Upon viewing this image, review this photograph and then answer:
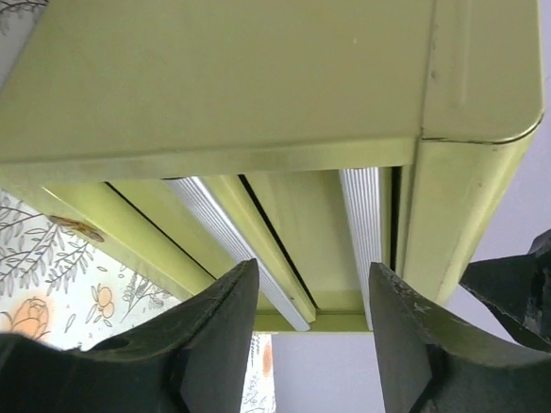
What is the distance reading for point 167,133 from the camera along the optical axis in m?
0.130

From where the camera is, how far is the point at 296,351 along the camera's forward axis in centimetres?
52.3

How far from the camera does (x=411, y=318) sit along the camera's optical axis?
87 mm

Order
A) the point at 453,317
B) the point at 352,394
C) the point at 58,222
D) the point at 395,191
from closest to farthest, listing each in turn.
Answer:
1. the point at 453,317
2. the point at 395,191
3. the point at 58,222
4. the point at 352,394

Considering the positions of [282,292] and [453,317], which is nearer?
[453,317]

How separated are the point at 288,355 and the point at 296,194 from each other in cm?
39.7

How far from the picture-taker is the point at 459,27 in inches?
4.64

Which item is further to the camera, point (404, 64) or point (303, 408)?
point (303, 408)

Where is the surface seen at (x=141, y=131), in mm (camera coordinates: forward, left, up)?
(134, 42, 24)

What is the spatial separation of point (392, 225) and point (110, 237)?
0.414ft

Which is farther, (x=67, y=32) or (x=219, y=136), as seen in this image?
(x=67, y=32)

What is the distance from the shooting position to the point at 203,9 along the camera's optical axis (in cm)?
15.3

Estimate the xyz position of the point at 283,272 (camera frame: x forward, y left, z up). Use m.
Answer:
(0.244, -0.005, -0.040)

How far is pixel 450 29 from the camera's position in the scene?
0.389 ft

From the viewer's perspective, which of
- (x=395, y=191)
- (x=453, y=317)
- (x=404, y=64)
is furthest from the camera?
(x=395, y=191)

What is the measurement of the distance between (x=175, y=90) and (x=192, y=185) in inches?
1.27

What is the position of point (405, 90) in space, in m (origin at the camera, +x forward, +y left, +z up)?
(0.114, -0.037, 0.033)

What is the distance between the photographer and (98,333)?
20.5 cm

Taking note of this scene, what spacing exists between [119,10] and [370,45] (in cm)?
10.3

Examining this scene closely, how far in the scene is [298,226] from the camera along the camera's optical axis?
8.21 inches

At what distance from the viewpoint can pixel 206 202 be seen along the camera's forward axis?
0.158m

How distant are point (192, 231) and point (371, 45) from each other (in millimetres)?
139

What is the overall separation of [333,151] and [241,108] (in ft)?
0.105
